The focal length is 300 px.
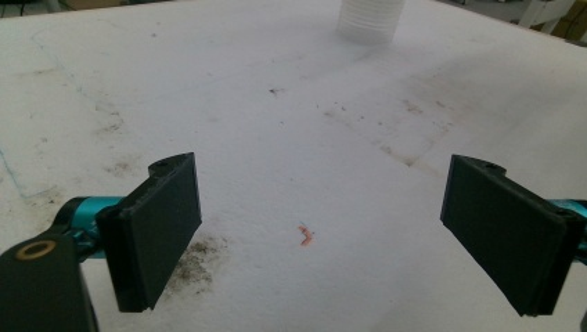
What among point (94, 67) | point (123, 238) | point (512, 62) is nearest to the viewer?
point (123, 238)

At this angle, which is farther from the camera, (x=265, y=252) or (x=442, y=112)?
(x=442, y=112)

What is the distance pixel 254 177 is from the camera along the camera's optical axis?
171 millimetres

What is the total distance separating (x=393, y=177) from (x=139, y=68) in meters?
0.220

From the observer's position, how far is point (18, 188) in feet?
0.480

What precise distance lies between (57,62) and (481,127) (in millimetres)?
347

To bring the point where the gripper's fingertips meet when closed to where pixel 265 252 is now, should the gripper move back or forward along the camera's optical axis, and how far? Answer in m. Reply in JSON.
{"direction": "forward", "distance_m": 0.023}

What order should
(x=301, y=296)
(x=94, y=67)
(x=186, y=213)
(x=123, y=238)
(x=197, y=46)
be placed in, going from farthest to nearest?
(x=197, y=46) > (x=94, y=67) > (x=301, y=296) > (x=186, y=213) > (x=123, y=238)

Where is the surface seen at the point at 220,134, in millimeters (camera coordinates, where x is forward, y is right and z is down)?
(196, -48, -20)

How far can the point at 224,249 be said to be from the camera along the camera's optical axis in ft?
0.443

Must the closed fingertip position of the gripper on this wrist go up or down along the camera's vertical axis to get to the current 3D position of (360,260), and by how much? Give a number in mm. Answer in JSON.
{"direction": "down", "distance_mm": 36}

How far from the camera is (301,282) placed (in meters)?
0.127

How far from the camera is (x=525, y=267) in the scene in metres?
0.067

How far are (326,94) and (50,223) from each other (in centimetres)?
20.0

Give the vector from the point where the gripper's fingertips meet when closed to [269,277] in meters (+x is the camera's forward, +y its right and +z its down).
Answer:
(0.014, -0.020, 0.040)

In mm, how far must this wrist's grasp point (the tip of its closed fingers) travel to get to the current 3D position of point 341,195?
58

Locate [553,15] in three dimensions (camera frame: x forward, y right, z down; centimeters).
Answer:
(245.8, 213.2, -123.7)

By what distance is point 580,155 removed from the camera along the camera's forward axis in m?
0.231

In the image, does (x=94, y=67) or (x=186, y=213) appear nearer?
(x=186, y=213)

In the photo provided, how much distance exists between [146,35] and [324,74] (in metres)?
0.185

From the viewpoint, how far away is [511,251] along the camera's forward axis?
0.071 m

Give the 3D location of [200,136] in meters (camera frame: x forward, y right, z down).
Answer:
(0.193, -0.060, -0.019)

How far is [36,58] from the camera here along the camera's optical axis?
0.791 ft

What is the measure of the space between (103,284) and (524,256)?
0.419 feet

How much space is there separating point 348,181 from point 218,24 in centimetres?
27.3

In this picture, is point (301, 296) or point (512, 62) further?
point (512, 62)

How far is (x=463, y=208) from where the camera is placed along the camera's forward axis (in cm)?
8.9
